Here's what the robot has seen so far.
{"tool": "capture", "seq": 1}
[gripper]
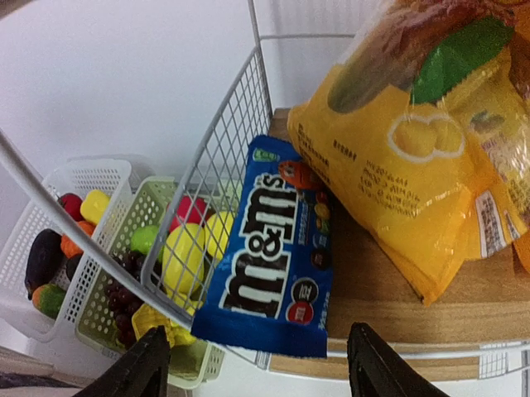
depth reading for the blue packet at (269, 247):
5.6 inches.
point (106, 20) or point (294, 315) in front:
Point (294, 315).
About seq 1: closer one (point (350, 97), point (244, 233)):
Point (350, 97).
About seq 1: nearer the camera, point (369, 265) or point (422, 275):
Point (422, 275).
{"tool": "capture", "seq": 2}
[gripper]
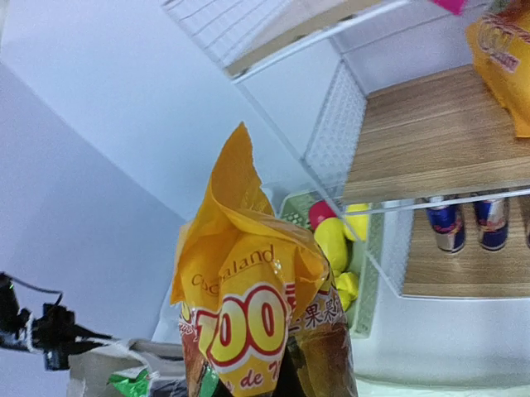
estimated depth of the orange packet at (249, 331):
2.5 inches.
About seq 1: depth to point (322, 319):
5.0 inches.
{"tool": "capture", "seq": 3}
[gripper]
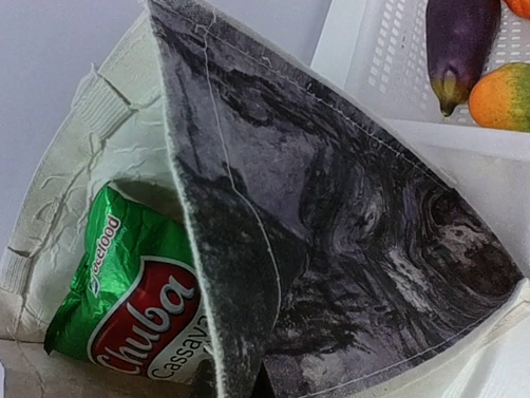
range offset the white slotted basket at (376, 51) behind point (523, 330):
3.1 inches.
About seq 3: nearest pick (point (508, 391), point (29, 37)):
Point (508, 391).
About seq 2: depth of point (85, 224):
28.1 inches.
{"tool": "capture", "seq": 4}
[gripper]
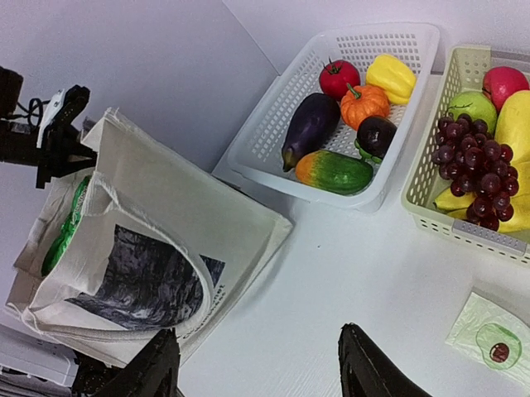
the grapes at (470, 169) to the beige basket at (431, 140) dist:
2.8 inches.
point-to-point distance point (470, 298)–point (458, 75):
12.8 inches.
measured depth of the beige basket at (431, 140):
11.5 inches.
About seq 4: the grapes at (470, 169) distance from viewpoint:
9.3 inches.
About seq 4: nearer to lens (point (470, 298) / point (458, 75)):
Point (470, 298).
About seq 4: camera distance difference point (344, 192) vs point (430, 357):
5.2 inches.
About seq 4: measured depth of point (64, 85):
16.0 inches.
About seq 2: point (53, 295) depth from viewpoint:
23.4 inches.
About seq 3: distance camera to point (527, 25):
10.4 inches.
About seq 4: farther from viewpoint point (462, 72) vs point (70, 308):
Point (462, 72).
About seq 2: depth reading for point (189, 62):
18.6 inches.
